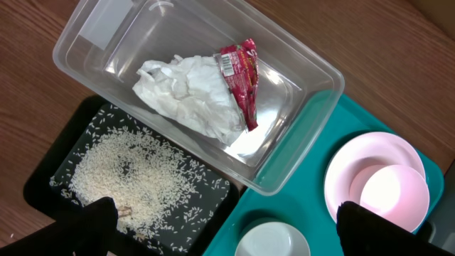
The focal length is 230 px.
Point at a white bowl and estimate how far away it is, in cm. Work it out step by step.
Position in the image: (274, 239)
Endpoints: (241, 238), (305, 238)
Apparent size = 305 − 241 = 64 px
True size ≈ 10.6 cm
Depth = focal length × true size ÷ apparent size = 230 × 10.6 ÷ 64 = 38.1 cm
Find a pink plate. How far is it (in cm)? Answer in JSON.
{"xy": [377, 148], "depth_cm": 39.9}
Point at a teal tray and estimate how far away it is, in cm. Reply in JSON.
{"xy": [296, 205], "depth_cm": 40.2}
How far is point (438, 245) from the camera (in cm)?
38.3
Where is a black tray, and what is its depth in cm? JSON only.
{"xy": [43, 198], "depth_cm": 35.6}
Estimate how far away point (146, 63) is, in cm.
32.6
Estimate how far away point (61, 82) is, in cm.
35.7
